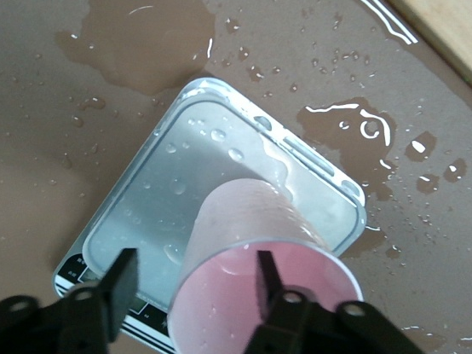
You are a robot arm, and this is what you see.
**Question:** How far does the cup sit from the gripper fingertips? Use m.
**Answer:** The fingertips are 0.048 m from the cup.

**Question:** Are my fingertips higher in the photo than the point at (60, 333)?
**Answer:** Yes.

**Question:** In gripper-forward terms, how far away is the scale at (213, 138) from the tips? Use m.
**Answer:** About 0.033 m.

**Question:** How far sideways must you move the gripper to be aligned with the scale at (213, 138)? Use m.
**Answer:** It comes to 0.008 m right.

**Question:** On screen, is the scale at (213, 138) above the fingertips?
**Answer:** Yes.

